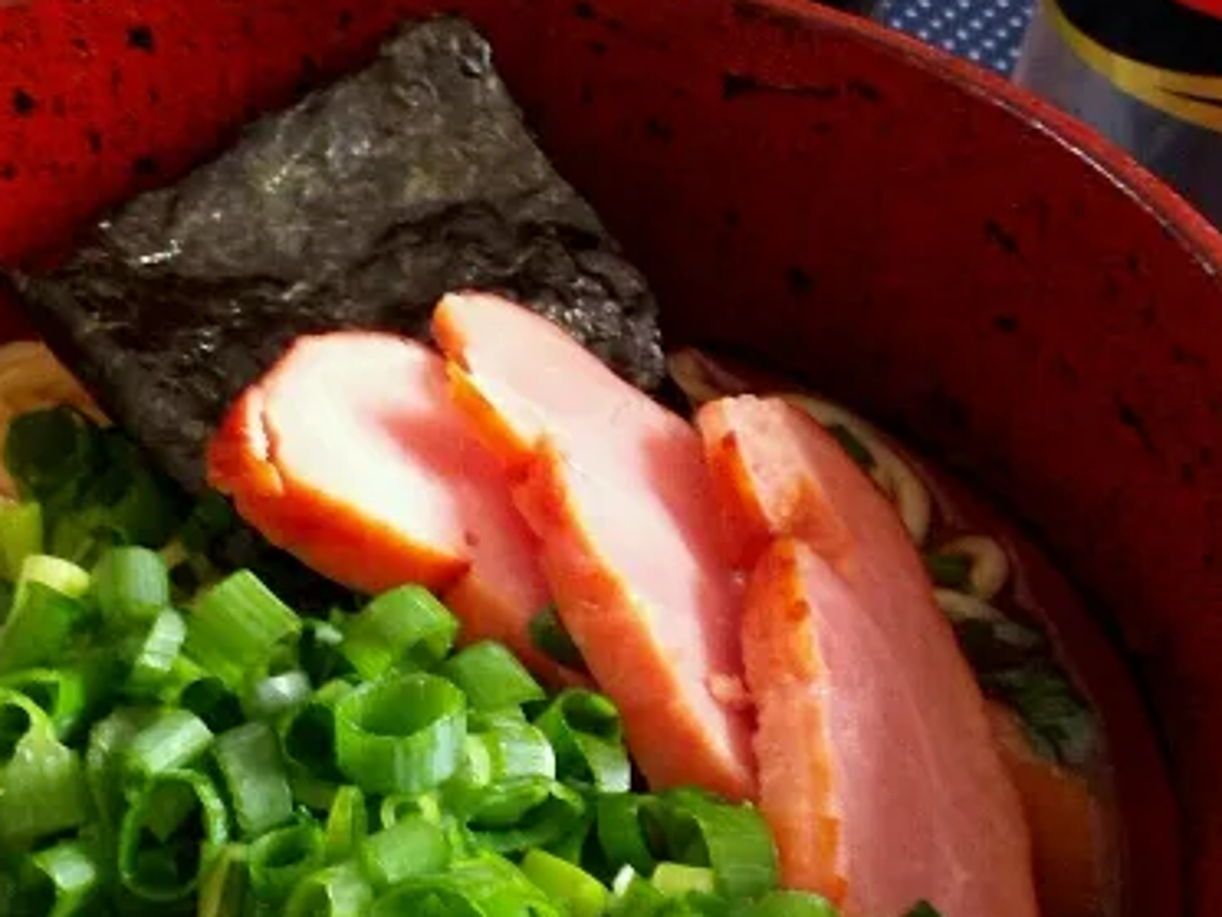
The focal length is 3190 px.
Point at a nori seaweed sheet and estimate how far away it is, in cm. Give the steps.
Location: (336, 244)
Edge pixels: (47, 330), (560, 179)
Apparent span = sqrt((560 - 47)^2 + (330 - 179)^2) = 535 px
Real span: about 5.7 cm
Depth = focal length * real span / apparent span = 3190 * 5.7 / 535 = 34.0 cm
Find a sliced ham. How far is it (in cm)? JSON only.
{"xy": [878, 767], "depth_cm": 30.4}
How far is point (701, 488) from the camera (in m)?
0.33
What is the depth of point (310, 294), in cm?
34.5
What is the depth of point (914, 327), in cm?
34.6
